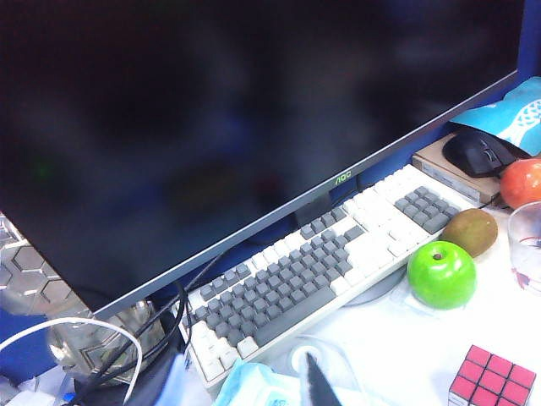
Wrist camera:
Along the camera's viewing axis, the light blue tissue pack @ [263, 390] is 41.7 cm out.
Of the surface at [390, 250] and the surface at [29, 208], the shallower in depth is the surface at [29, 208].
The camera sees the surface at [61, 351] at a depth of 44.7 cm.
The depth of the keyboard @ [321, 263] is 53.3 cm.
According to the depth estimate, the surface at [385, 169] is 68.9 cm from the camera.
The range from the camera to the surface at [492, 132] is 63.2 cm.
